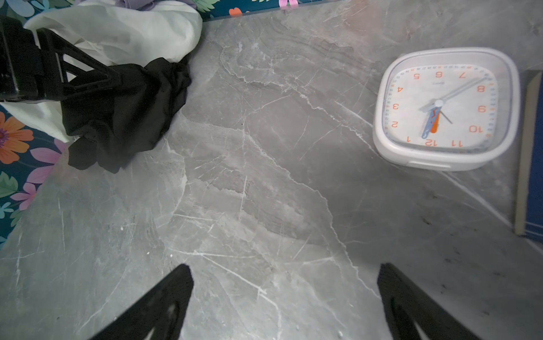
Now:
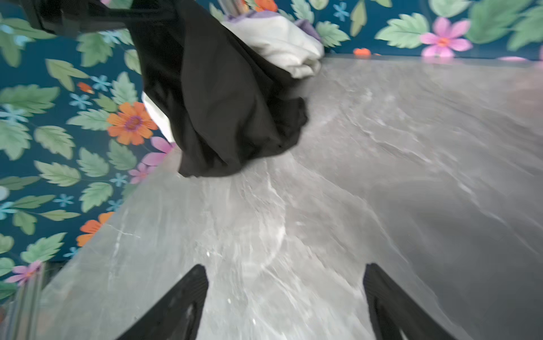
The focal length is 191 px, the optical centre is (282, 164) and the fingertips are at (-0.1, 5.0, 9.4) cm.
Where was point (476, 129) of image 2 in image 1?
[308, 52]
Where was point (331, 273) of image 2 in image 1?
[224, 191]
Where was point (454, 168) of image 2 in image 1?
[297, 84]
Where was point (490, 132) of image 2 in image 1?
[316, 52]
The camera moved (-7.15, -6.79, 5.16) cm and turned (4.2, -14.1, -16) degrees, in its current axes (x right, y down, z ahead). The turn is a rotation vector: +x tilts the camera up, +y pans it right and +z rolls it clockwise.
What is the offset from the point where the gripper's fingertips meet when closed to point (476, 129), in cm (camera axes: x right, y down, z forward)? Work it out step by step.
Same point in image 1: (308, 52)
Lens distortion: small
With the camera's turn undone = (308, 52) rotated by (-4.2, 14.1, 16) degrees = (386, 80)
Parallax in x = 386 − 476 = -90 px
Pixels from centre = 386 − 282 = 104 px
Depth = (focal length × move right − pixels from centre × move ahead) ÷ parallax = (191 × (-7.15) − 104 × 5.16) ÷ (-90) = (-1365.65 − 536.64) ÷ (-90) = -1902.29 ÷ (-90) = 21.1 cm
Right of the camera ≈ 21.4 cm
Down from the camera ≈ -3.7 cm
Offset = (right, down, depth) − fingertips = (21.4, -3.7, 21.1) − (-0.1, 5.0, 9.4) = (21.5, -8.7, 11.7) cm
If I closed now, would that point be between the fingertips? no
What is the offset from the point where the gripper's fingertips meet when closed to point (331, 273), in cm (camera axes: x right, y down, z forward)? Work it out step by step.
Same point in image 1: (224, 191)
Lens distortion: small
With the camera's turn undone = (224, 191) rotated by (-4.2, 14.1, 16) degrees = (265, 194)
Parallax in y = 194 − 273 = -79 px
Pixels from centre = 194 − 164 = 30 px
Depth = (focal length × move down − pixels from centre × move ahead) ÷ parallax = (191 × (-6.79) − 30 × 5.16) ÷ (-79) = (-1296.89 − 154.8) ÷ (-79) = -1451.69 ÷ (-79) = 18.4 cm
Right of the camera ≈ 4.7 cm
Down from the camera ≈ 9.8 cm
Offset = (right, down, depth) − fingertips = (4.7, 9.8, 18.4) − (-0.1, 5.0, 9.4) = (4.8, 4.8, 9.0) cm
If I closed now, would that point be between the fingertips? no
